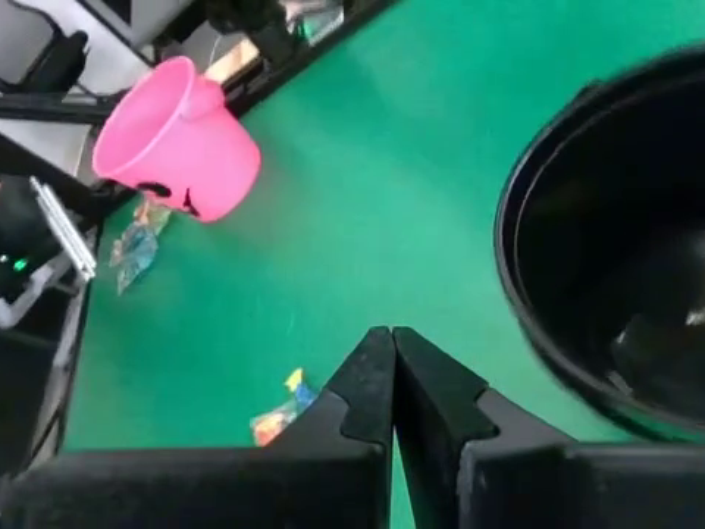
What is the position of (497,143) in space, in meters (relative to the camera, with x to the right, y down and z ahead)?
(0.111, -0.093, 0.365)

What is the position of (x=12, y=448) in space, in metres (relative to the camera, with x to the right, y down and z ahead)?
(-1.355, 0.735, 1.888)

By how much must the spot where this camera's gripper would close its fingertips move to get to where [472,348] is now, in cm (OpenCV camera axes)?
(6.5, 3.4, 19.2)

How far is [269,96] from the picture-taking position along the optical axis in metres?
0.594

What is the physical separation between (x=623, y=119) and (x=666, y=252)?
0.094 meters

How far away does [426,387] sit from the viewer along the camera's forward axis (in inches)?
2.98

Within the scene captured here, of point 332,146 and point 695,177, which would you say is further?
point 332,146

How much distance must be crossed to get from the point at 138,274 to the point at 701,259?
1.782ft

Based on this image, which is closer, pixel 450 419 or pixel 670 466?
pixel 670 466

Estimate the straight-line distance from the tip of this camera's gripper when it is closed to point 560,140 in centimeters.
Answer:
14.4

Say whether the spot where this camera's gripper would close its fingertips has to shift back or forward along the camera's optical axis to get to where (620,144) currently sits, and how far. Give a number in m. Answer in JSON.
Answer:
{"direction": "forward", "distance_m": 0.102}

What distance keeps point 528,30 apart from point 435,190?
0.537ft

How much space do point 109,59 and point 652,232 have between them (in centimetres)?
352.1

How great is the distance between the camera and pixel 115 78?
10.235 ft

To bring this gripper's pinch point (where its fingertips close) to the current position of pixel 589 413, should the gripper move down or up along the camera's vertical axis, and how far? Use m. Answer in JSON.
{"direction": "down", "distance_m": 0.060}

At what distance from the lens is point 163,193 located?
47.5cm

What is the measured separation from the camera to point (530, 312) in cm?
17.3

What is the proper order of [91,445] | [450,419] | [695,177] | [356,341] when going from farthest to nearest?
1. [91,445]
2. [356,341]
3. [695,177]
4. [450,419]

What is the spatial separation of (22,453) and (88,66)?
231.7 centimetres

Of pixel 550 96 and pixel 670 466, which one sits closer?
pixel 670 466

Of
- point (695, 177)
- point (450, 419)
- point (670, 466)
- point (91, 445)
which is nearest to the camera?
point (670, 466)

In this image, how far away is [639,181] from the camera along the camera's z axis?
0.746 feet

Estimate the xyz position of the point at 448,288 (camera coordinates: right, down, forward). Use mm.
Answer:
(66, 17, 330)

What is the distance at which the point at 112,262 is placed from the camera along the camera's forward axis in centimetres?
61.6

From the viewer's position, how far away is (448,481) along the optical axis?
0.065 m

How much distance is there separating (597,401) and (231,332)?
1.110 feet

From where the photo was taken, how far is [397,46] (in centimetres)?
49.2
